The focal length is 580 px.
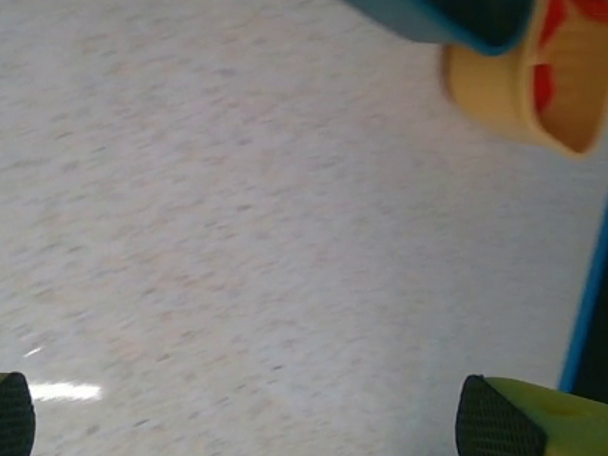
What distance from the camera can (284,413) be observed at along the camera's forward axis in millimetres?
383

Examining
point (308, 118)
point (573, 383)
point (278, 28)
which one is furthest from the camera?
point (573, 383)

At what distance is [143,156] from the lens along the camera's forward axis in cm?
26.9

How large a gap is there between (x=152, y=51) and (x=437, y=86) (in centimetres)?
23.7

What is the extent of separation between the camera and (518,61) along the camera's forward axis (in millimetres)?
370

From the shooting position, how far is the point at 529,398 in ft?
0.28

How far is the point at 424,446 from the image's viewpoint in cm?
52.4

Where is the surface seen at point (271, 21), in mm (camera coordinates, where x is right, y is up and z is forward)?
(-18, 112, 307)

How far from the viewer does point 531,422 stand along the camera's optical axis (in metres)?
0.08

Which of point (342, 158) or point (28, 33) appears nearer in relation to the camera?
point (28, 33)

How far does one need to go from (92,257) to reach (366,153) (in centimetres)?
19.7

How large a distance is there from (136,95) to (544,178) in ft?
1.48

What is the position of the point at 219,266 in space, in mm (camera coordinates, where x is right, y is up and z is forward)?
(-47, -21, 317)

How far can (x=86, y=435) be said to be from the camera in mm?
279

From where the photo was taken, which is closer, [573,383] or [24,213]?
[24,213]

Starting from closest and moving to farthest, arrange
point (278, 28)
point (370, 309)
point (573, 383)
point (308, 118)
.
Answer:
1. point (278, 28)
2. point (308, 118)
3. point (370, 309)
4. point (573, 383)

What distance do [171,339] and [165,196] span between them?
0.08 metres

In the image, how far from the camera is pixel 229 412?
13.65 inches

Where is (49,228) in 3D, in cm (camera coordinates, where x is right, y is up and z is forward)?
(-11.1, 0.0, 24.3)

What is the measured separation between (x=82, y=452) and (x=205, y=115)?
178mm

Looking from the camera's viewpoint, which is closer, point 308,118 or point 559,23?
point 308,118

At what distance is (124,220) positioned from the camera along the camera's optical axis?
269mm

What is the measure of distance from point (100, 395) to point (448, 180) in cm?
30.4
